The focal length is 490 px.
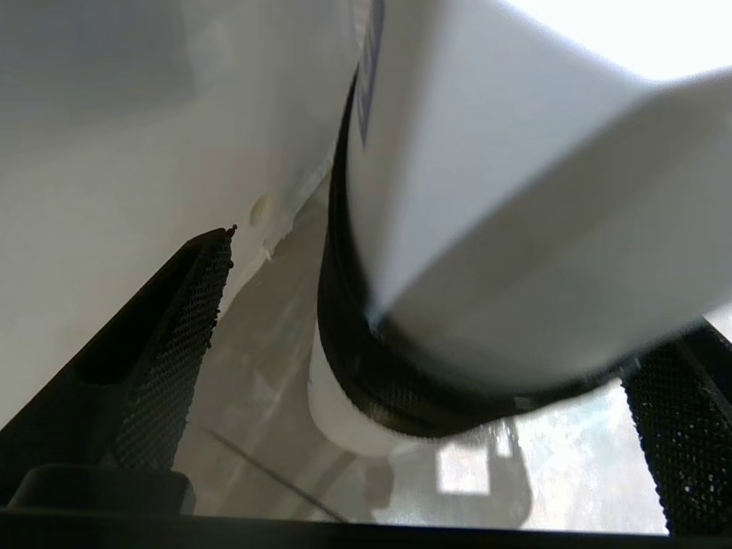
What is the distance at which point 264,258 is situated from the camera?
28.8 cm

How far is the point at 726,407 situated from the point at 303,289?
225 mm

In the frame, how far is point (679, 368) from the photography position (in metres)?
0.084

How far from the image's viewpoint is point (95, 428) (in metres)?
0.068

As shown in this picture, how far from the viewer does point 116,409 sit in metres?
0.071

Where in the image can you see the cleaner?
[454,228]

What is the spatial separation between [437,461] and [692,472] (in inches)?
6.95

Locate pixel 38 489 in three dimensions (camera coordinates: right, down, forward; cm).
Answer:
(-3.9, 2.6, 5.8)

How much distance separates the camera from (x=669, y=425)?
0.085 m

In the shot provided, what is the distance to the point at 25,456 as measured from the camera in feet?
0.210

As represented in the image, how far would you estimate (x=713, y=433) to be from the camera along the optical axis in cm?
7.4

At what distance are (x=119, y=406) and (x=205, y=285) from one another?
0.038 metres

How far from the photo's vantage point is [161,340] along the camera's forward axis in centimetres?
8.4

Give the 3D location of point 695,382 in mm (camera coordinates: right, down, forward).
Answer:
(54, 18, 79)
